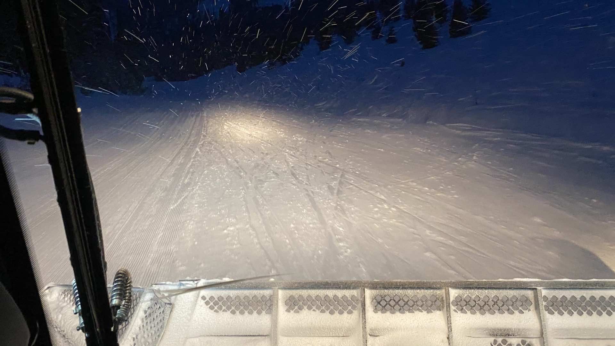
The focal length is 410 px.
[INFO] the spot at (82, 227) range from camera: 1.8 m
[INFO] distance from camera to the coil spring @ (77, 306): 1.9 m
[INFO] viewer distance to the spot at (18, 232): 1.8 m
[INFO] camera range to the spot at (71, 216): 1.8 m
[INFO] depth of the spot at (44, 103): 1.6 m
